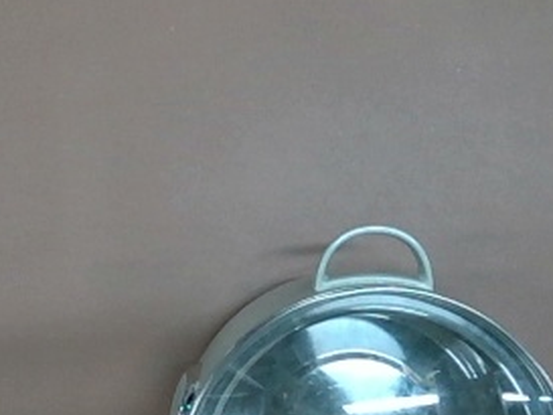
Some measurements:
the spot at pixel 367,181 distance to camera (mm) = 600
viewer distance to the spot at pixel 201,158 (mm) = 595
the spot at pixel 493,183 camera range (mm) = 604
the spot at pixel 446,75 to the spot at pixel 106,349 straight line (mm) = 328
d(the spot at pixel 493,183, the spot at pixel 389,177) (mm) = 78
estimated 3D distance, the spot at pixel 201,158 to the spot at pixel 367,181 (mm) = 126
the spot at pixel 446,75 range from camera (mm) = 606
